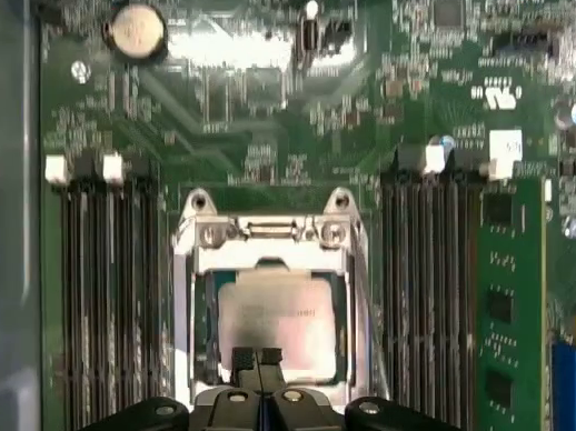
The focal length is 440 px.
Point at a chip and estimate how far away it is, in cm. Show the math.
Pixel: (448, 14)
Edge pixels: (433, 13), (462, 13)
Span in pixels = 462 − 433 = 29 px
Actual span ≈ 1.2 cm
Depth = focal length × actual span ÷ span in pixels = 440 × 1.2 ÷ 29 = 18.2 cm
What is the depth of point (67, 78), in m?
0.174
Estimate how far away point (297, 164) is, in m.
0.174
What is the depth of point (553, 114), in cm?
17.4
